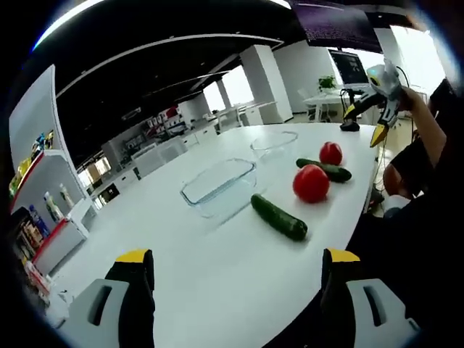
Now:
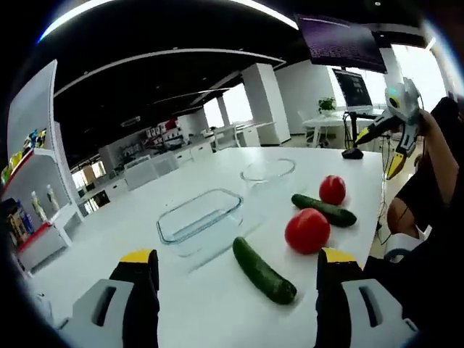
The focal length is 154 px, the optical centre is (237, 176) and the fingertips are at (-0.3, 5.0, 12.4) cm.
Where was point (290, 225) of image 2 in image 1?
[296, 179]
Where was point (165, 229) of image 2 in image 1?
[189, 195]
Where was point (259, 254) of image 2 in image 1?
[274, 203]
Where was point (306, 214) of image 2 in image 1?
[308, 169]
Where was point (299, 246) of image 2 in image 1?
[305, 195]
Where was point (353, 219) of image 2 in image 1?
[349, 175]
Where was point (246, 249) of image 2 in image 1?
[262, 201]
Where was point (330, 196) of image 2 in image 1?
[329, 159]
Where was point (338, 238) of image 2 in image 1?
[336, 193]
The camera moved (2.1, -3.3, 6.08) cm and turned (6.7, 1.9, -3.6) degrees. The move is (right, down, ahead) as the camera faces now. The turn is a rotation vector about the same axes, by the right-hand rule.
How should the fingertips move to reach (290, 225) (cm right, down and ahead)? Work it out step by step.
In image 1: (296, 179)
Lens distortion: too large to triangulate
Depth by eye ~ 21.7 cm
Right of the camera ~ 8.1 cm
Down from the camera ~ 7.5 cm
From the fingertips = (right, down, depth) - fingertips = (8.1, 7.5, 21.7) - (-0.3, 5.0, 12.4) = (8.4, 2.5, 9.3) cm
Between the fingers? no
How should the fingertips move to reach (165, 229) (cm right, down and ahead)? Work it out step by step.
In image 1: (189, 195)
Lens distortion: too large to triangulate
Depth by eye ~ 31.9 cm
Right of the camera ~ -16.9 cm
Down from the camera ~ 12.5 cm
From the fingertips = (right, down, depth) - fingertips = (-16.9, 12.5, 31.9) - (-0.3, 5.0, 12.4) = (-16.6, 7.5, 19.5) cm
Between the fingers? no
